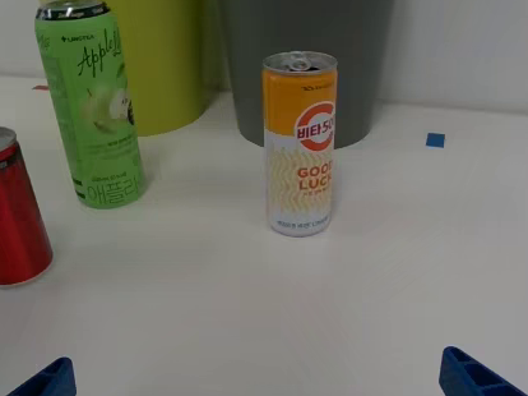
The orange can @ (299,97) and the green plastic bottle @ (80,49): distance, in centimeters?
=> 17.1
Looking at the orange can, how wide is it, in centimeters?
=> 5.1
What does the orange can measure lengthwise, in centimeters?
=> 13.9
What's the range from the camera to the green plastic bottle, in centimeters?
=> 37.4
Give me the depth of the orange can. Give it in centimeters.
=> 33.8
